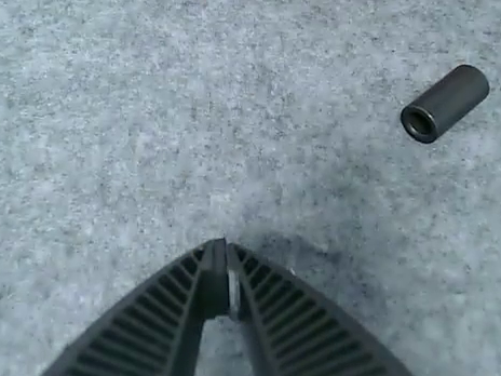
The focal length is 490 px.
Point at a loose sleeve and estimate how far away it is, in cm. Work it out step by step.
Pixel: (445, 105)
Opposite edges: (407, 133), (483, 74)
Size in the image = sqrt((483 - 407)**2 + (133 - 74)**2) = 96 px
Real size ~ 3.8 cm
Depth = focal length * real size / size in the image = 490 * 3.8 / 96 = 19.4 cm
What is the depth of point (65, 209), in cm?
18.1
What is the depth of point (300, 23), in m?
0.229
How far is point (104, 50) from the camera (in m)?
0.215
